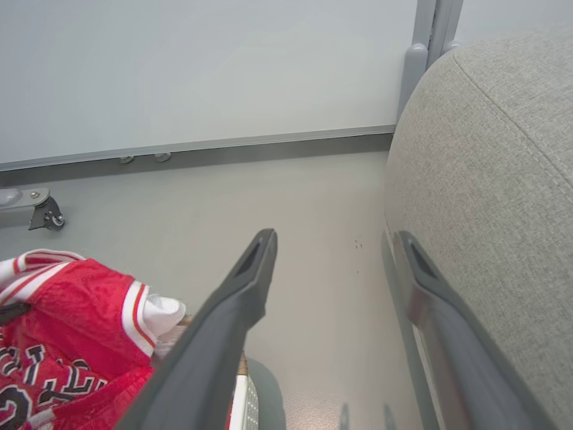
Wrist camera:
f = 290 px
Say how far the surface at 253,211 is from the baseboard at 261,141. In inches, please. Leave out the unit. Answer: 6.4
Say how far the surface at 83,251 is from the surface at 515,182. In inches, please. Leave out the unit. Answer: 28.3
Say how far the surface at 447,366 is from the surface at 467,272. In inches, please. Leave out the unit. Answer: 5.9
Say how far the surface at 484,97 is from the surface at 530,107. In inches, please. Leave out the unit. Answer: 1.5
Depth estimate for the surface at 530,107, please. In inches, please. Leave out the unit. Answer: 6.8
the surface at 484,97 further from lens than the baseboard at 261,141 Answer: no
